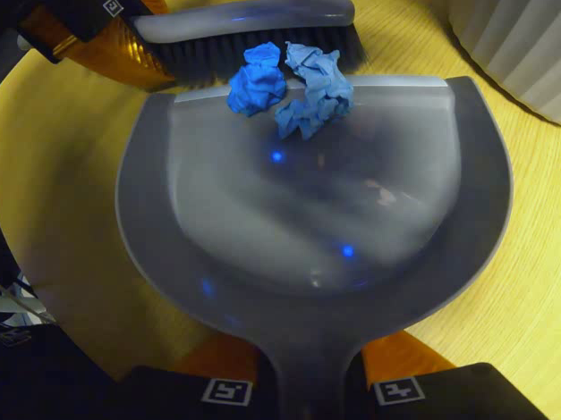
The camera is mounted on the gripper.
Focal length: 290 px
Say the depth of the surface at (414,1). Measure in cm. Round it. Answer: 17 cm
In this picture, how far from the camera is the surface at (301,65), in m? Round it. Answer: 0.14 m
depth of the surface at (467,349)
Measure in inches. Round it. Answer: 5 in
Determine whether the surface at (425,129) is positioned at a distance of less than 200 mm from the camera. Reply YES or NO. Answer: YES
